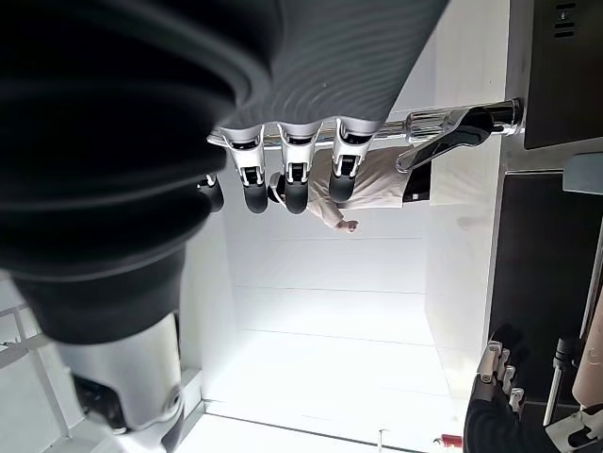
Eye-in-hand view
Input: What's the depth to point (243, 111)? Tell me briefly.
Output: In camera coordinates, point (243, 111) has a depth of 80 millimetres.
Input: distance point (495, 297) and point (398, 91)
Tell me briefly.
Output: Point (398, 91) lies at a distance from point (495, 297) of about 496 millimetres.
Input: Which is further off, point (117, 399) or point (48, 92)? Tell me briefly.
Output: Between point (48, 92) and point (117, 399), the one that lies farther from the camera is point (117, 399).
Input: Find the real distance, not the image one, between point (285, 144) and point (117, 399). Tell me briefly.
Output: Measured point to point, point (285, 144) and point (117, 399) are 111 millimetres apart.
Input: need distance point (48, 92) to point (243, 111)
Tell me briefly.
Output: Taking depth into account, point (48, 92) and point (243, 111) are 46 millimetres apart.
Input: From the camera's point of view, which is nearer: point (171, 343) or point (285, 144)? Tell me briefly.
Output: For point (171, 343) versus point (285, 144), closer to the camera is point (171, 343).
Input: i need the depth for point (398, 91)
Tell me briefly.
Output: The camera sees point (398, 91) at a depth of 86 millimetres.
